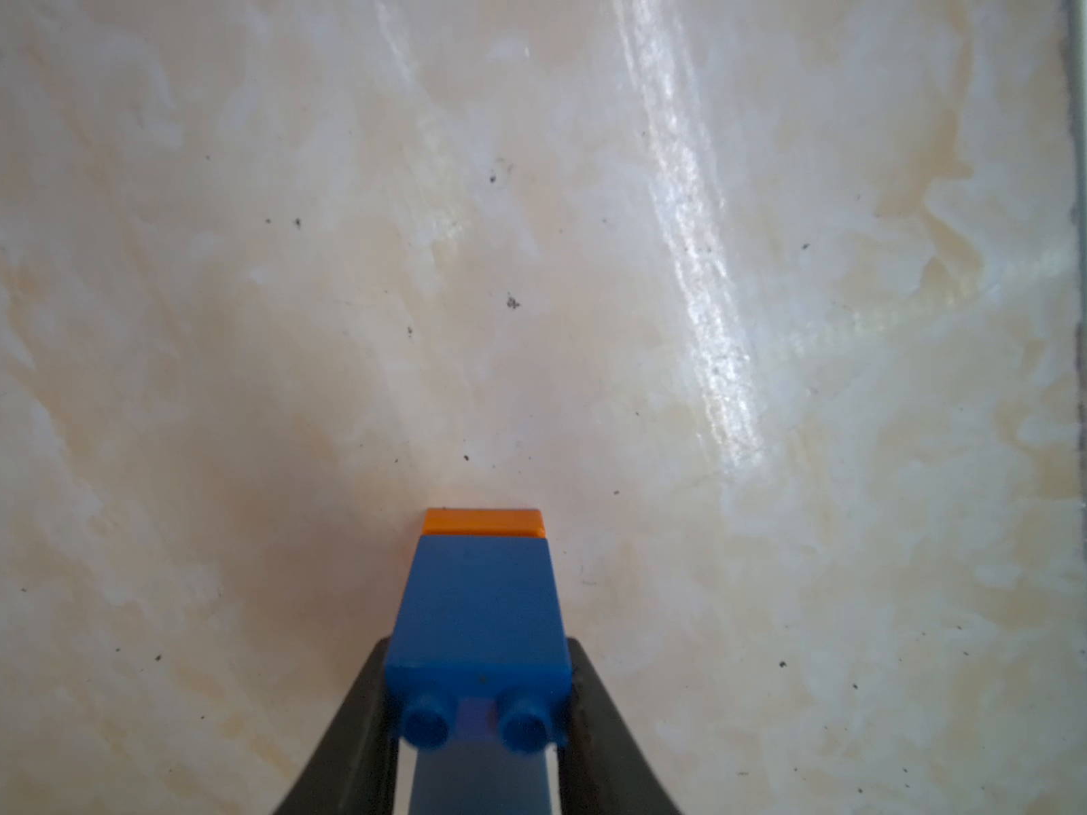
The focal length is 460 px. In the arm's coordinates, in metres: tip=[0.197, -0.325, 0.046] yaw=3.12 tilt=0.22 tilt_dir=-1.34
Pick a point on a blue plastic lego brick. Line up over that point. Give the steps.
Blue plastic lego brick: pixel (478, 660)
Where the gripper would land: (483, 556)
Error right in the picture ≈ 0.002 m
Error up in the picture ≈ 0.015 m (measured in the arm's xy plane; from this camera angle, the point appears below the landing spot)
Picture right, in the arm's axes = (cos(yaw), sin(yaw)) = (cos(3.12), sin(3.12)) = (-1.000, 0.022)
Picture up, in the arm's axes = (-sin(yaw), cos(yaw)) = (-0.022, -1.000)
Move = error right · picture right + error up · picture up = 0.002 · (-1.000, 0.022) + 0.015 · (-0.022, -1.000) = (-0.002, -0.015) m
New position = tip + move = (0.197, -0.325) + (-0.002, -0.015) = (0.195, -0.340) m
Length of the move = √((-0.002)² + (-0.015)²) = 0.015 m
Lined up before moving (within 0.02 m)? 0.015 < 0.02, so yes
